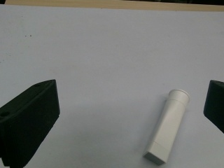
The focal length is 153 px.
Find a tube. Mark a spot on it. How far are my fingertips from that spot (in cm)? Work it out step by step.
Where the fingertips would meet: pixel (134, 94), depth ~ 11.4 cm
Tube: pixel (168, 126), depth ~ 15.8 cm
Ahead = object depth - fingertip depth = 15.8 - 11.4 = 4.4 cm
Right of the fingertips ~ 4.0 cm
Down from the fingertips ~ 3.7 cm
Total distance = sqrt(ahead**2 + right**2 + down**2) = sqrt(4.4**2 + 4.0**2 + 3.7**2) = 7.0 cm
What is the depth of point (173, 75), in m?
0.240
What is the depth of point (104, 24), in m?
0.295
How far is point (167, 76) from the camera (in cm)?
23.6
